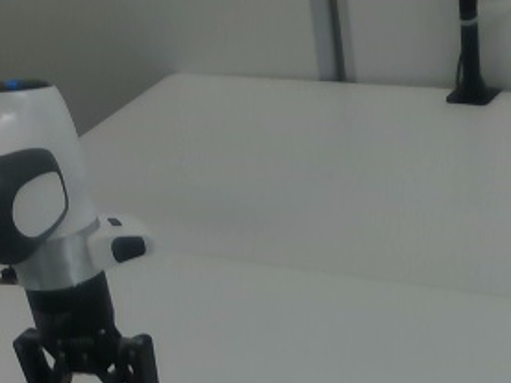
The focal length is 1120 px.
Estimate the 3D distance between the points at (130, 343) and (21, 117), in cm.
23.7
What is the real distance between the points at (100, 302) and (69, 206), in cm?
10.2
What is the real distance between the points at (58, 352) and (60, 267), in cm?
10.8
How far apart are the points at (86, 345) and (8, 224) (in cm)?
20.4
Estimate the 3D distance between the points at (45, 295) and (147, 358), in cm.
11.3
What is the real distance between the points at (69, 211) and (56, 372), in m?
0.181
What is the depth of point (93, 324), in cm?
104.0
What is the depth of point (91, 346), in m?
1.065
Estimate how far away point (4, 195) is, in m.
0.883
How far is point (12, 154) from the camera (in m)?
0.908
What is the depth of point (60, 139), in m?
0.961
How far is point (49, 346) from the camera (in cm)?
108.4
